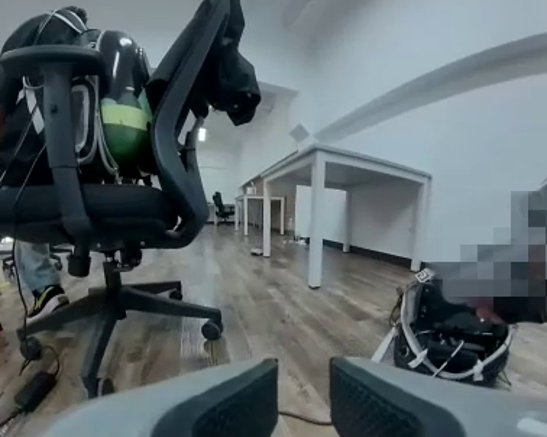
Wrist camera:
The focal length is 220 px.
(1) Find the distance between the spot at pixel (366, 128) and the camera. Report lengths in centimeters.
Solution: 206
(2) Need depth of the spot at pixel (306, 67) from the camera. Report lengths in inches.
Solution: 115
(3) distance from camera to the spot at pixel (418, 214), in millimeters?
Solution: 1427
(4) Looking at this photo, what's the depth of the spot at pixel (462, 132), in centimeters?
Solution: 113
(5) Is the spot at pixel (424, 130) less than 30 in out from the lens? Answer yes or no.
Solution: No.
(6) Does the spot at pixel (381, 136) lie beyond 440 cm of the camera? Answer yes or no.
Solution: No.
